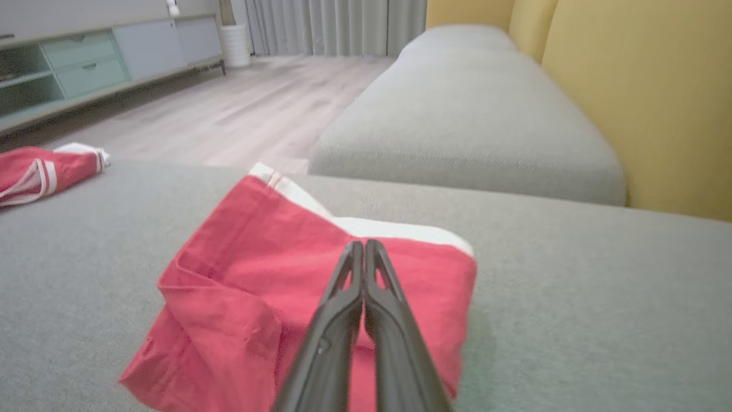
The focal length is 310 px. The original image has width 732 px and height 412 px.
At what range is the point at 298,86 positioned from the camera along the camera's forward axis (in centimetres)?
246.9

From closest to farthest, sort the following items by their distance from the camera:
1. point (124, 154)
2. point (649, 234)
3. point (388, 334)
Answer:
point (388, 334), point (649, 234), point (124, 154)

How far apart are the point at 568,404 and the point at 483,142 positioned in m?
0.460

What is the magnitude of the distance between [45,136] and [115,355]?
7.732ft

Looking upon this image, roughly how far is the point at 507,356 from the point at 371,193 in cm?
21.6

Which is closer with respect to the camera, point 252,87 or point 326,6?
point 252,87

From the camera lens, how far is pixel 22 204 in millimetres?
367

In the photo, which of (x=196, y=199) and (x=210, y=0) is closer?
(x=196, y=199)

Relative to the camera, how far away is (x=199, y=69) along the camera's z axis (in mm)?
3114

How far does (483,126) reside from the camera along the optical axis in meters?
0.593

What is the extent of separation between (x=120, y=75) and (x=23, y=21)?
51.7 cm

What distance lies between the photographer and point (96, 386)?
0.561 ft

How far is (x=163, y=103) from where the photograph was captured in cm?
219.1

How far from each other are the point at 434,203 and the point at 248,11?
13.942 ft

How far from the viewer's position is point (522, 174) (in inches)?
20.55

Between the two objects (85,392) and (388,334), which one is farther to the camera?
(85,392)

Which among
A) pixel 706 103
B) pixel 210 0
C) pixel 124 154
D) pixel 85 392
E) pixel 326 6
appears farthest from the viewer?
pixel 326 6

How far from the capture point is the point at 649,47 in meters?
0.556

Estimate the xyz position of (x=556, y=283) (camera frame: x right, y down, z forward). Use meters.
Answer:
(0.141, 0.058, 0.230)

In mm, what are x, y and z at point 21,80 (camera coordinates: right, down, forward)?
(-1754, -643, 1503)

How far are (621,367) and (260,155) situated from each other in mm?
1418

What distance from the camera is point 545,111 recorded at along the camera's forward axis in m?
0.657

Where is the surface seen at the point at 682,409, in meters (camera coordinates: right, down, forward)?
(0.170, 0.109, 0.154)
